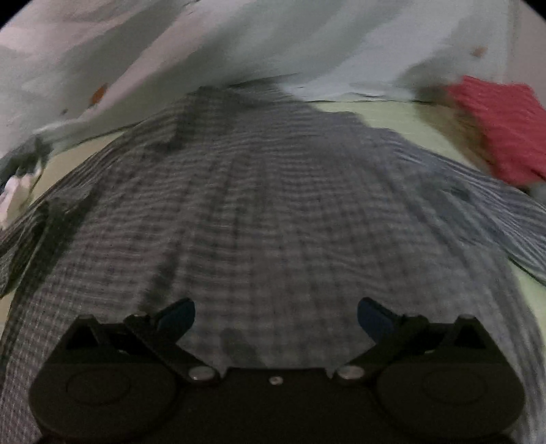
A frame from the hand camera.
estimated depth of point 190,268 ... 20 cm
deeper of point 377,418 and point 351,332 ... point 351,332
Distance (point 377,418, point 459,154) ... 44 cm
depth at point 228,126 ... 35 cm
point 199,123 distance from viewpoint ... 35 cm
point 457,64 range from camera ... 35 cm
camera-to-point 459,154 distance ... 33 cm
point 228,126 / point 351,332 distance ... 33 cm
